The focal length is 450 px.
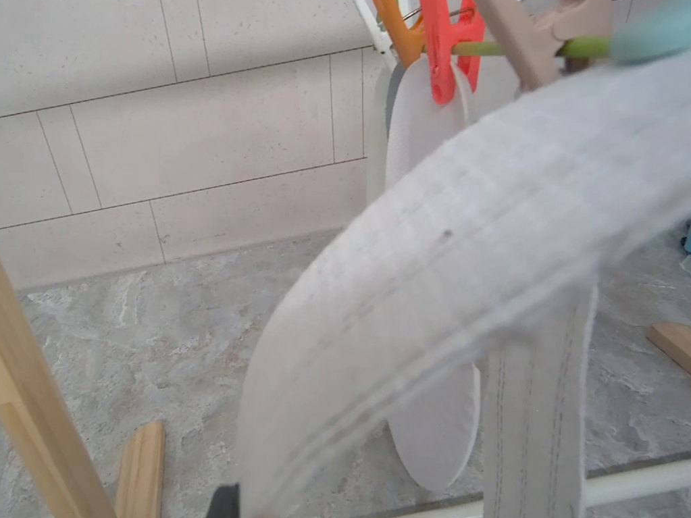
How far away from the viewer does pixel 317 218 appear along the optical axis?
588 millimetres

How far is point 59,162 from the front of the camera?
1.497 ft

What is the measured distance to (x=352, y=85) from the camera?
521 mm

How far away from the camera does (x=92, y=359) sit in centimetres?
39.7

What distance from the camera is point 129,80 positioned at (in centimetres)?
44.2

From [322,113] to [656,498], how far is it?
1.347 feet

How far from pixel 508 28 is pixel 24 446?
0.211 metres

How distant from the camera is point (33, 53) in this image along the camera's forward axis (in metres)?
0.400

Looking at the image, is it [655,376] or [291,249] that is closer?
[655,376]

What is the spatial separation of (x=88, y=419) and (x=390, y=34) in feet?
1.141

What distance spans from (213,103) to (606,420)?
17.00 inches

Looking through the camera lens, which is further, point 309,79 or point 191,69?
point 309,79

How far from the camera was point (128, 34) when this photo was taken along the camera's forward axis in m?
0.422

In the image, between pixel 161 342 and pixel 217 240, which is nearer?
pixel 161 342

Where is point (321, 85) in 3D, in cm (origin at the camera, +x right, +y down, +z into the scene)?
(-3.1, -18.3, 51.2)

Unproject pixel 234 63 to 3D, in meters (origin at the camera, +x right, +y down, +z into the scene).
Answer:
(-0.123, -0.198, 0.469)

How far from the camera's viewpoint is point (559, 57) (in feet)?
0.396
